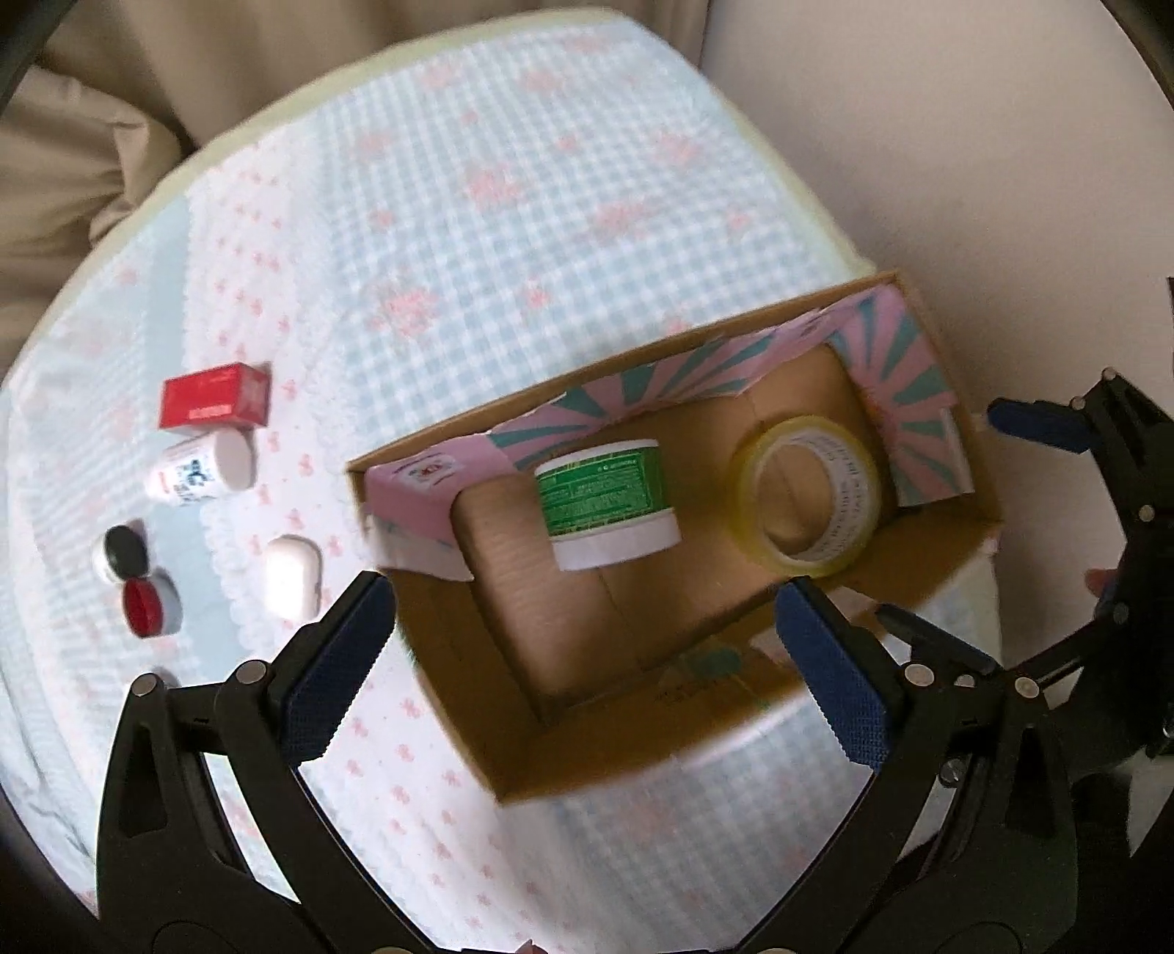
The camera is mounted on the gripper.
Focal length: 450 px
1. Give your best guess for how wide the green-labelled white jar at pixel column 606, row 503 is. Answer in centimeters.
about 5.2 centimeters
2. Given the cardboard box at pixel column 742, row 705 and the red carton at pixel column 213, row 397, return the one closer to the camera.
the cardboard box
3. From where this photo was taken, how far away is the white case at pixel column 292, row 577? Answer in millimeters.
about 217 millimeters
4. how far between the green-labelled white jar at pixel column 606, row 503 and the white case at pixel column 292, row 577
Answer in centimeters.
about 19.2 centimeters
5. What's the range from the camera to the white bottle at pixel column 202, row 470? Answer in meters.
about 0.207 meters
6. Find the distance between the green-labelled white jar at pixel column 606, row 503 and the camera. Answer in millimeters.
about 177 millimeters
